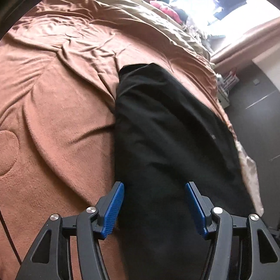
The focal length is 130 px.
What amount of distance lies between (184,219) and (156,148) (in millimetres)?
79

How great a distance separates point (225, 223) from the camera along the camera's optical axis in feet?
0.172

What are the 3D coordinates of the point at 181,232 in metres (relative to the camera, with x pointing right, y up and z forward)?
(0.037, -0.087, 0.098)

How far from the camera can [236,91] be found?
4.395 ft

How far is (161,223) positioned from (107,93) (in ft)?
0.623

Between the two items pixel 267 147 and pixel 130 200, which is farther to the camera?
pixel 267 147

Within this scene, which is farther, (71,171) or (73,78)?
(73,78)

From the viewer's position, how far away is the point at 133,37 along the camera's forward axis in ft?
1.420

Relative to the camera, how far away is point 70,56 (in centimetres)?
19.4

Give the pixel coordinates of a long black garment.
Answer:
(163,128)

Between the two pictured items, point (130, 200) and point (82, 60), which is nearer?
point (130, 200)

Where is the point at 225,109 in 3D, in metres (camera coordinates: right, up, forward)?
(1.104, 0.428, 1.456)

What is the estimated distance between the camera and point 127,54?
0.317 meters

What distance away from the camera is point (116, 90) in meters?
0.215

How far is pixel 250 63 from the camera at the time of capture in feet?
3.641

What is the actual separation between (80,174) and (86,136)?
0.047 meters

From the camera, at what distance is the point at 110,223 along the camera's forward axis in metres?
0.072

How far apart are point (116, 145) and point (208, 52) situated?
3.668 feet
